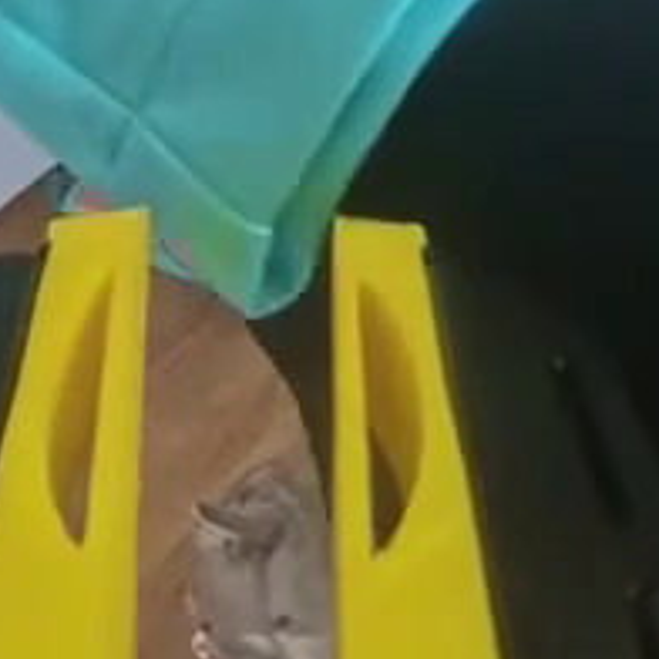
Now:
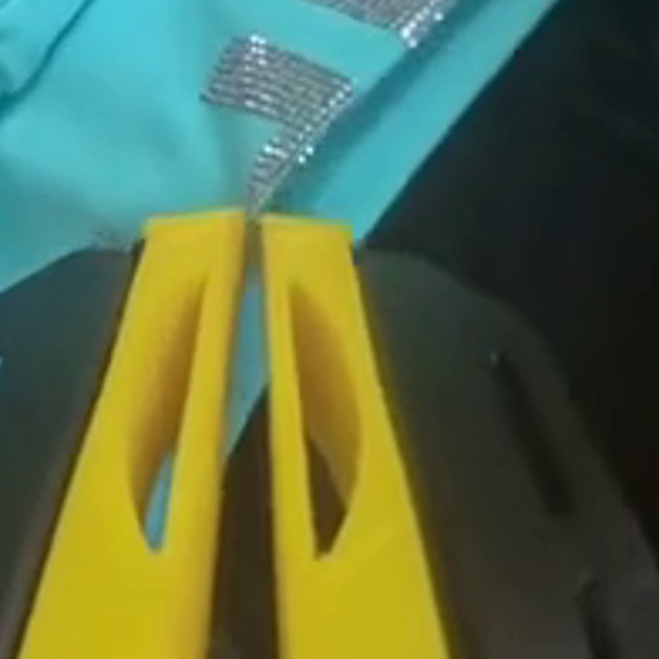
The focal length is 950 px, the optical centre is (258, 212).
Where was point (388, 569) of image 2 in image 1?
moved
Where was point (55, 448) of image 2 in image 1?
moved
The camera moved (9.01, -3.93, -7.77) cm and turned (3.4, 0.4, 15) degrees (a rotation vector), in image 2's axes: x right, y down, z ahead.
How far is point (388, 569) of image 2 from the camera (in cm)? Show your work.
Same point in image 1: it moved, so can't triangulate
Estimated depth ≈ 7.6 cm
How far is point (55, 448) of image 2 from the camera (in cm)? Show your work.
Same point in image 1: it moved, so can't triangulate
Estimated depth ≈ 8.7 cm
